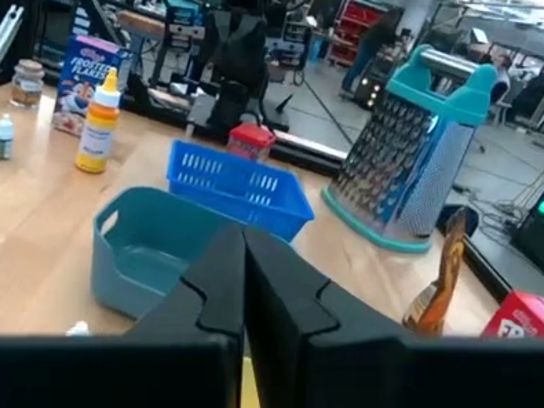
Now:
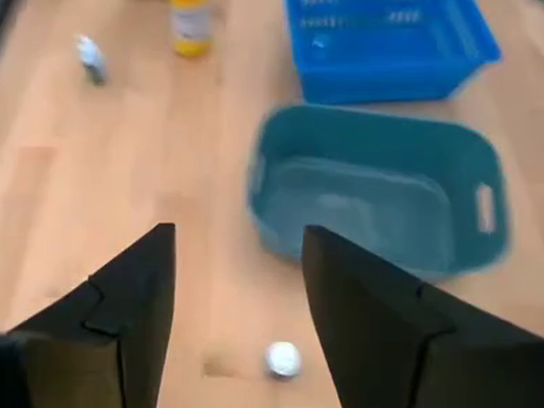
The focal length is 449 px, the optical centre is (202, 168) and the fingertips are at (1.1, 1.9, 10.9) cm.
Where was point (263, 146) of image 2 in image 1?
[119, 205]
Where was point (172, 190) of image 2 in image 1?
[25, 236]
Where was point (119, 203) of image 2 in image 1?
out of view
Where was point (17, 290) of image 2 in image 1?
out of view
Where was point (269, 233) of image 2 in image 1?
[108, 259]
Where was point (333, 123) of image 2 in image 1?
[183, 212]
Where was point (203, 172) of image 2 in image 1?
[59, 233]
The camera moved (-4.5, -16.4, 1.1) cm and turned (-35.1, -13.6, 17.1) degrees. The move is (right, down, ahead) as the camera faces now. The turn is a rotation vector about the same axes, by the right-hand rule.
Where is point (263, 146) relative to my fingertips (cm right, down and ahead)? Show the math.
Same point in image 1: (119, 205)
Lens distortion: small
With the camera's turn undone = (119, 205) rotated by (35.1, 13.6, -17.1) degrees = (195, -80)
Parallax in y = -80 − 146 = -226 px
Pixels from centre = -80 − 168 = -248 px
Depth = (focal length × move down − pixels from centre × move ahead) / parallax = (449 × (-16.4) − (-248) × 1.1) / (-226) = (-7363.6 − (-272.8)) / (-226) = -7090.8 / (-226) = 31.4 cm
Right of the camera = (x − centre x) × depth / focal length = (263 − 202) × 31.4 / 449 = 4.3 cm
Down from the camera = (y − centre y) × depth / focal length = (146 − 168) × 31.4 / 449 = -1.5 cm
From the fingertips = (right, down, depth) − fingertips = (4.3, -1.5, 31.4) − (1.1, 1.9, 10.9) = (3.2, -3.4, 20.5) cm
Between the fingers? no
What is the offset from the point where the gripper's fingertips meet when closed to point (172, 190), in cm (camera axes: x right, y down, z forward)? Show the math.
Same point in image 1: (25, 236)
Lens distortion: small
With the camera's turn undone = (25, 236) rotated by (35.1, 13.6, -17.1) degrees = (118, -11)
Parallax in y = -11 − 190 = -201 px
Pixels from centre = -11 − 168 = -179 px
Depth = (focal length × move down − pixels from centre × move ahead) / parallax = (449 × (-16.4) − (-179) × 1.1) / (-201) = (-7363.6 − (-196.9)) / (-201) = -7166.7 / (-201) = 35.7 cm
Right of the camera = (x − centre x) × depth / focal length = (172 − 202) × 35.7 / 449 = -2.4 cm
Down from the camera = (y − centre y) × depth / focal length = (190 − 168) × 35.7 / 449 = 1.7 cm
From the fingertips = (right, down, depth) − fingertips = (-2.4, 1.7, 35.7) − (1.1, 1.9, 10.9) = (-3.5, -0.2, 24.8) cm
Between the fingers? no
